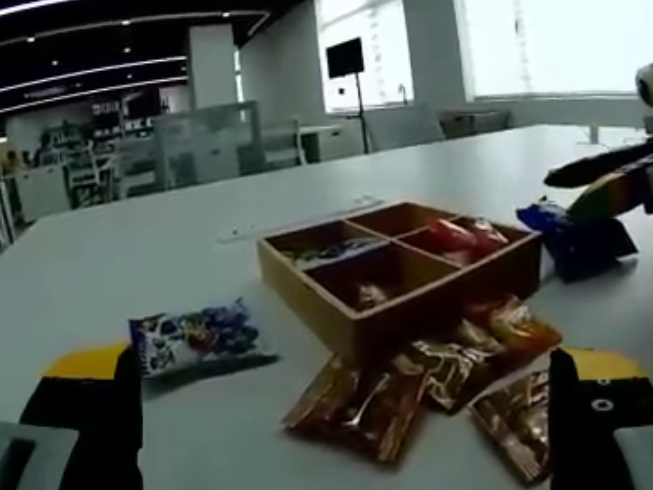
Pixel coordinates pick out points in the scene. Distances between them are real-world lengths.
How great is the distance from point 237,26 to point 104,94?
2552 millimetres

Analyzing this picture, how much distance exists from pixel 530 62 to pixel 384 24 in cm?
173.6

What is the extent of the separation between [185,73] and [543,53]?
5.31 meters

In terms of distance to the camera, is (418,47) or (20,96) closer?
(418,47)

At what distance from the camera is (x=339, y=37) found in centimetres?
401.0

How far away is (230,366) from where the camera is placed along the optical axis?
270 millimetres

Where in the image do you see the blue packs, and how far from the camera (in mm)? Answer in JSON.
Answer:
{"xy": [579, 237], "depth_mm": 304}

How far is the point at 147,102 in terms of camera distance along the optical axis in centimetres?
516.7

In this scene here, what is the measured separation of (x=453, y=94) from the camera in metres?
2.83

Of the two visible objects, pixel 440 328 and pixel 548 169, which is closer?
pixel 440 328

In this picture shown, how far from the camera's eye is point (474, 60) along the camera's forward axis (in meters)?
2.61

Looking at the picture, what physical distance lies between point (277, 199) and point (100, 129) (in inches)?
231.76

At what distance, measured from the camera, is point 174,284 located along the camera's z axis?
421mm

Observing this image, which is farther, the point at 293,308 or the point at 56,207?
the point at 56,207

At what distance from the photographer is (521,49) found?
220.6 centimetres

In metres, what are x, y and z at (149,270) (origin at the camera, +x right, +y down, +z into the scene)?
(-0.234, 0.041, 0.466)

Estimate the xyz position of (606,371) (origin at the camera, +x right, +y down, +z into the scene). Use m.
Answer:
(0.070, 0.037, 0.074)

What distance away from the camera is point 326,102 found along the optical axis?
4.46m
